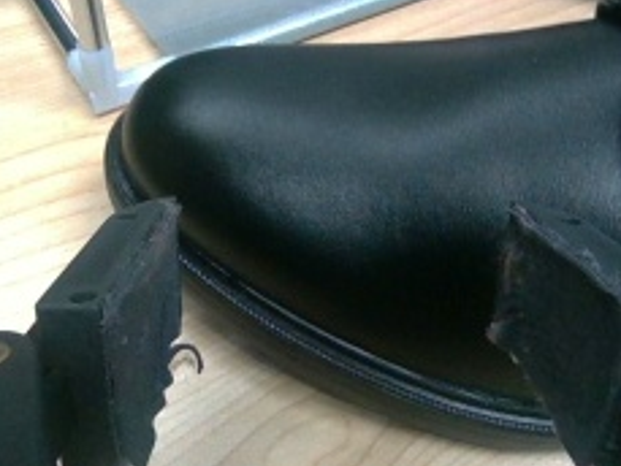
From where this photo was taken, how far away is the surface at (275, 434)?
~0.153 m

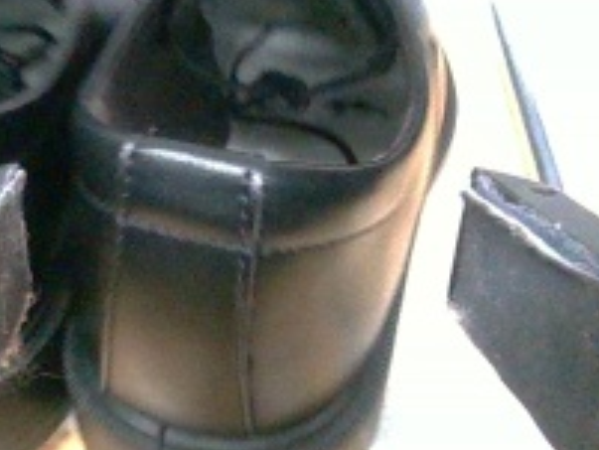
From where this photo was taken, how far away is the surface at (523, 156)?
~0.280 m

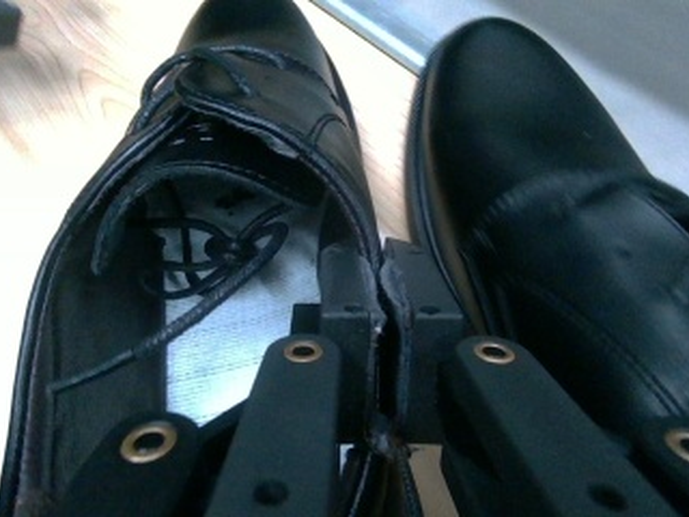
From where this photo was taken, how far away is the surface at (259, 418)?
~0.058 m

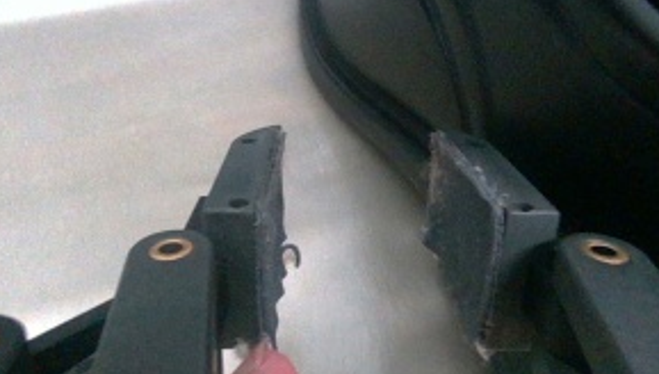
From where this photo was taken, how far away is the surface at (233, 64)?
~0.190 m

